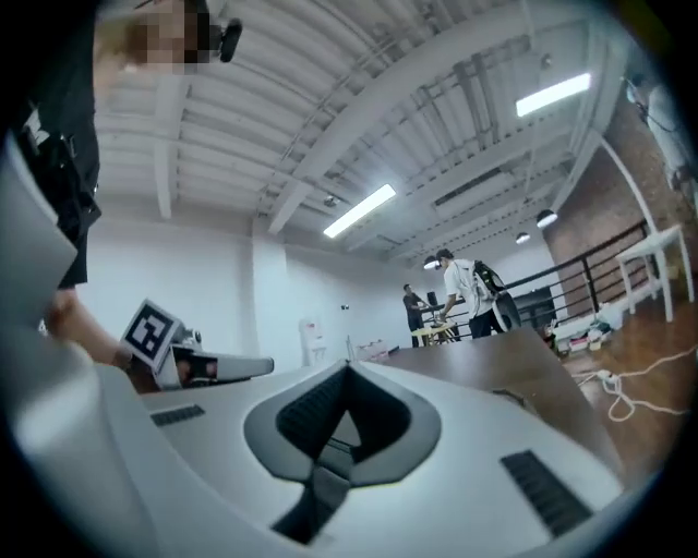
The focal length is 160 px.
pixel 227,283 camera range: 206.2 centimeters.
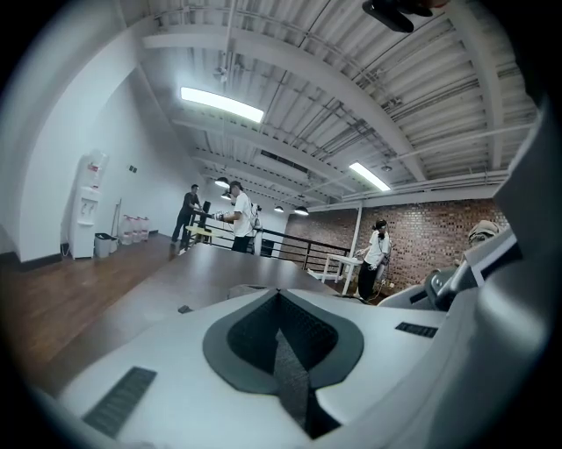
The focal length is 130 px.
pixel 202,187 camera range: 506.5 centimeters.
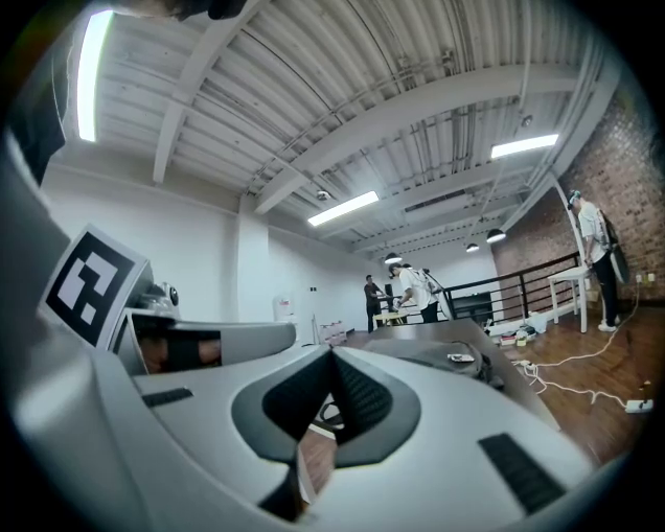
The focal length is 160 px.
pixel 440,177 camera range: 250.9 centimeters.
